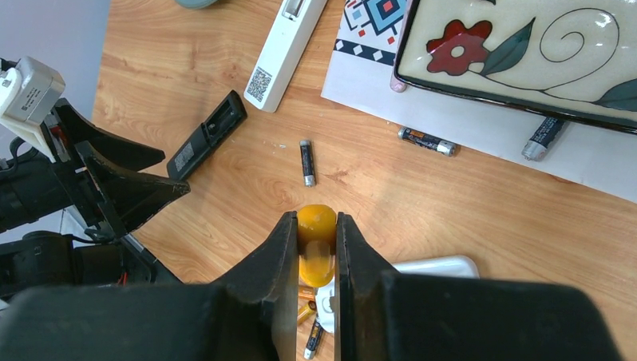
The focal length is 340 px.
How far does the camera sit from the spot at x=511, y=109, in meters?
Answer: ~0.214 meters
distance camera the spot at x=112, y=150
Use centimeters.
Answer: ~37.4 centimeters
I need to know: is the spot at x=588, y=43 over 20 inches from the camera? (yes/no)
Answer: no
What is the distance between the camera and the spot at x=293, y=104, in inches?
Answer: ~13.3 inches
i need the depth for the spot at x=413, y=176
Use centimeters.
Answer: ~25.9 centimeters
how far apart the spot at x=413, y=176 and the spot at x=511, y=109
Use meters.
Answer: ~0.078 meters
